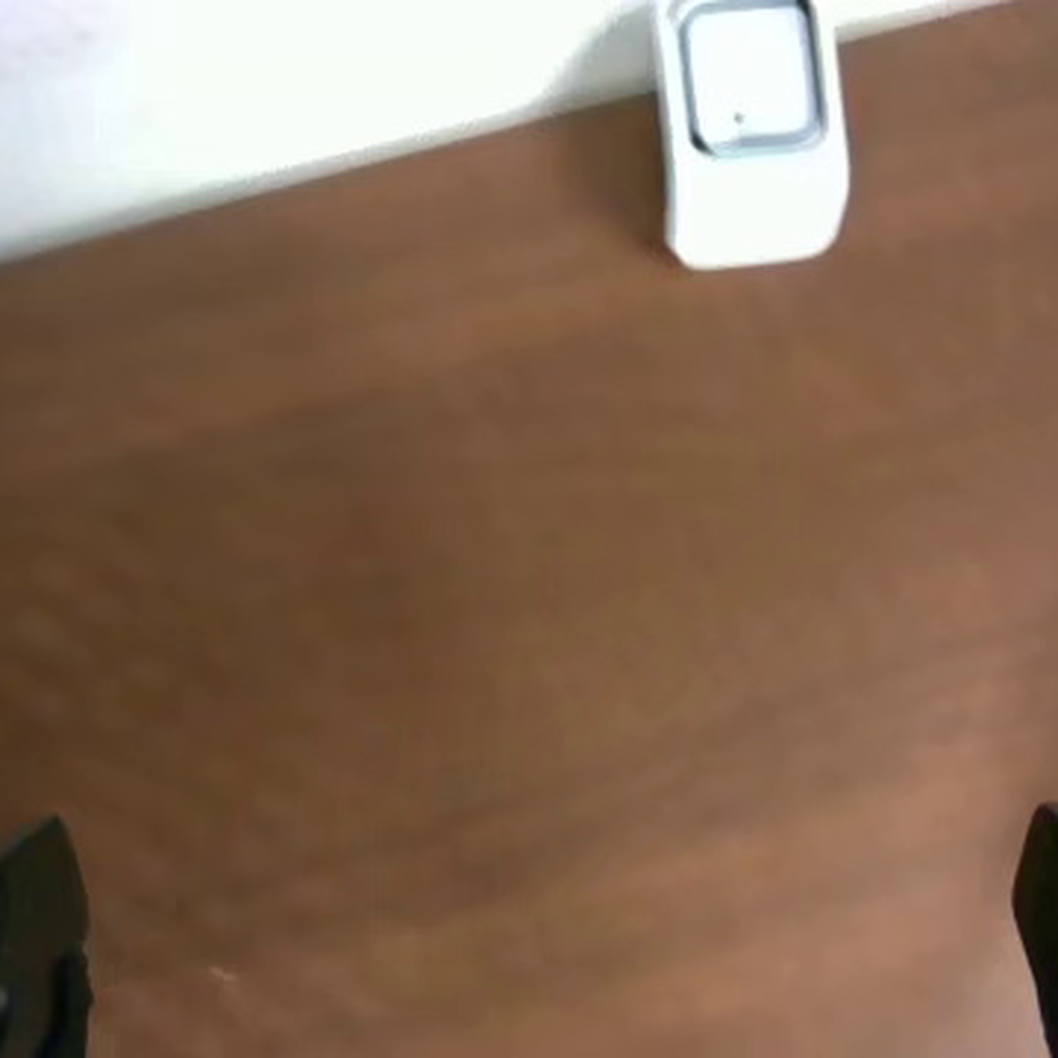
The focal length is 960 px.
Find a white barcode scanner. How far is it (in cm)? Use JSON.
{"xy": [745, 48], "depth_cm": 49.5}
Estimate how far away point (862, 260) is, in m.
0.548
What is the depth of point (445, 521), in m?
0.509
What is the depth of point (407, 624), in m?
0.492
